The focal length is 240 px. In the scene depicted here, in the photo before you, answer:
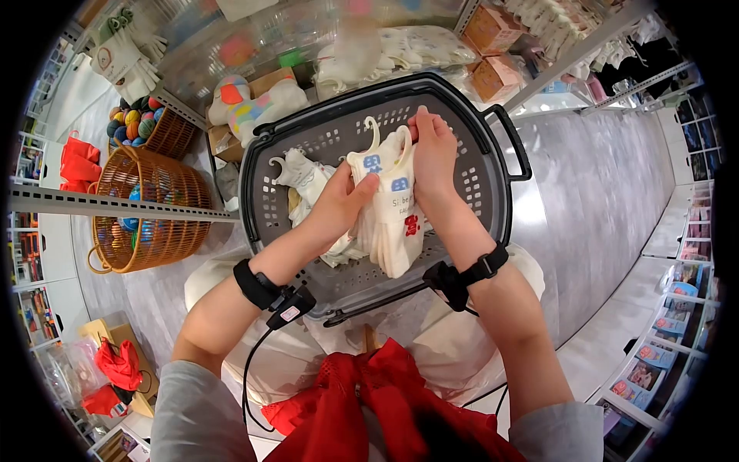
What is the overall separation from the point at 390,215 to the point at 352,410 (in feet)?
0.830

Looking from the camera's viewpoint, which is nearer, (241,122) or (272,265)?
(272,265)

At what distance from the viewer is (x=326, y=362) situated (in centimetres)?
34.1

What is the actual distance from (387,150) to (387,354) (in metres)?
0.337

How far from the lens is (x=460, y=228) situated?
247 mm

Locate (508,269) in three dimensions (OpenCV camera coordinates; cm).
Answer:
(16.2, 5.2, 24.1)

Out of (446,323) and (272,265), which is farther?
(446,323)

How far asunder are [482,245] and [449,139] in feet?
0.420

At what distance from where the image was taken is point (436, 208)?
250mm

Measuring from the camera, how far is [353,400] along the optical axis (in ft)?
0.858

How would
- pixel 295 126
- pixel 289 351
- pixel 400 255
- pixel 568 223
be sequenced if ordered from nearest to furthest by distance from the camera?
pixel 400 255 < pixel 289 351 < pixel 295 126 < pixel 568 223

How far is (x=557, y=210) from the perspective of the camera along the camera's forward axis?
817mm

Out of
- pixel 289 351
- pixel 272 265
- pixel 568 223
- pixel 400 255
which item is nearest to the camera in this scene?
pixel 272 265

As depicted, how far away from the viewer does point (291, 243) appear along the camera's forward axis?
0.247 metres

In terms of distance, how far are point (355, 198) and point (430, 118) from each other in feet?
0.430

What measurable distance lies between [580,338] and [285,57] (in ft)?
5.649

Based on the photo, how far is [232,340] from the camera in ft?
0.728

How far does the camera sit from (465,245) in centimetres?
24.9

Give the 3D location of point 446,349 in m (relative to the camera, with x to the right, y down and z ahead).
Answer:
(0.127, 0.207, 0.340)

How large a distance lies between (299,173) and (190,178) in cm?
31.9

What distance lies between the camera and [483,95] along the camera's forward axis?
66.9 cm

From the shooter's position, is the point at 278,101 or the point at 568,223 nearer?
the point at 278,101

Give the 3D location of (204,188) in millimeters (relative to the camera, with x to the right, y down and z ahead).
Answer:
(-455, -99, 531)
